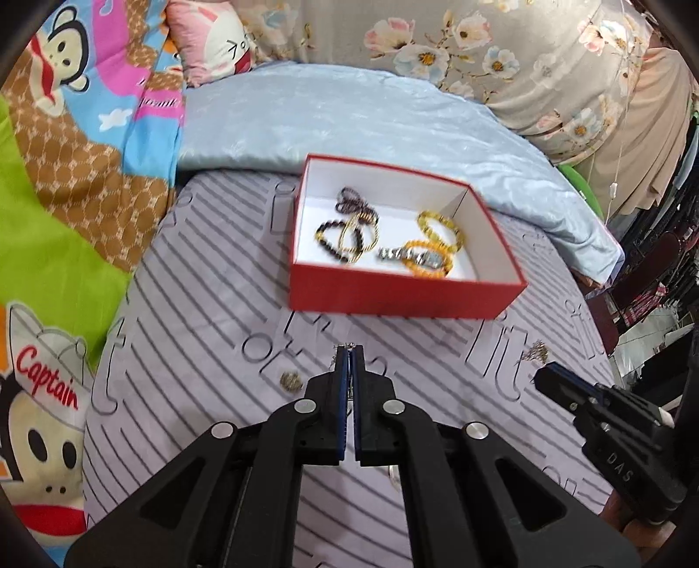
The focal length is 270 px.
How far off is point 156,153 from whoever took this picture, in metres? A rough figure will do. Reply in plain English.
Point 156,153 appears at a camera distance of 0.29m.
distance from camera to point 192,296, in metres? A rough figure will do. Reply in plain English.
In this image, the depth of point 192,296 is roughly 0.22m.
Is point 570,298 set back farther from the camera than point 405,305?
Yes.
